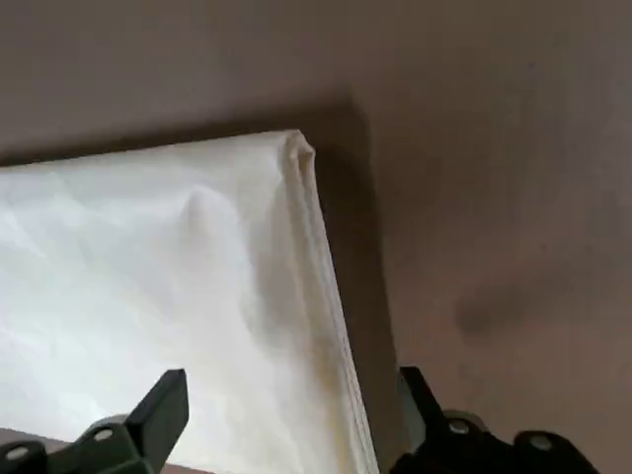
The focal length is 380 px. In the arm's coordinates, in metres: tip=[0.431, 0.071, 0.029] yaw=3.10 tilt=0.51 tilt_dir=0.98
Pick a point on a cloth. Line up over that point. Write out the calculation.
Cloth: at (154, 261)
Going straight down, the gripper lands at: (305, 351)
Offset right in the image ≈ -0.073 m
Offset up in the image ≈ 0.030 m
Image right, in the arm's axes = (cos(yaw), sin(yaw)) = (cos(3.10), sin(3.10)) = (-0.999, 0.042)
Image up, in the arm's axes = (-sin(yaw), cos(yaw)) = (-0.042, -0.999)
Move = offset right × image right + offset up × image up = -0.073 × (-0.999, 0.042) + 0.030 × (-0.042, -0.999) = (0.072, -0.033) m
Target = tip + move = (0.431, 0.071) + (0.072, -0.033) = (0.503, 0.038) m
Distance to move = √(0.072² + (-0.033)²) = 0.079 m
Already lined up (within 0.02 m)? 0.079 ≥ 0.02, so no
